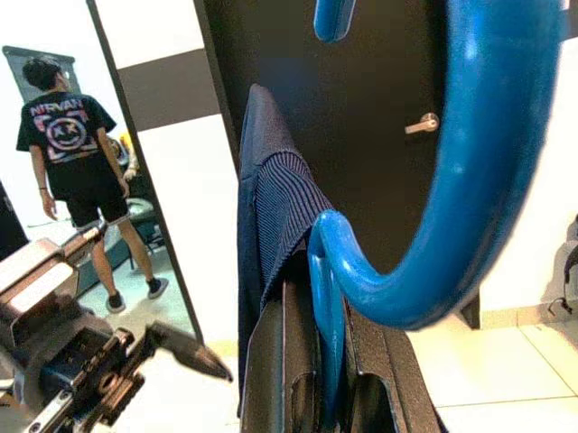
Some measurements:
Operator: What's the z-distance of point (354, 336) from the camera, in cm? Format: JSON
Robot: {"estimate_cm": 6.8}
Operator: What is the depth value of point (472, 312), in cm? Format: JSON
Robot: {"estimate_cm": 122.6}
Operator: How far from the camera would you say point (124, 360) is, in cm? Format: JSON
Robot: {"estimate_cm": 24.5}
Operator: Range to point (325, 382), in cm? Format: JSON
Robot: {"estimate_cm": 6.7}
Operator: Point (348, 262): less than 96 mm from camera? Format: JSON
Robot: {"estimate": true}
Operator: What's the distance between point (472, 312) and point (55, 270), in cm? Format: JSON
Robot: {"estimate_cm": 130.0}
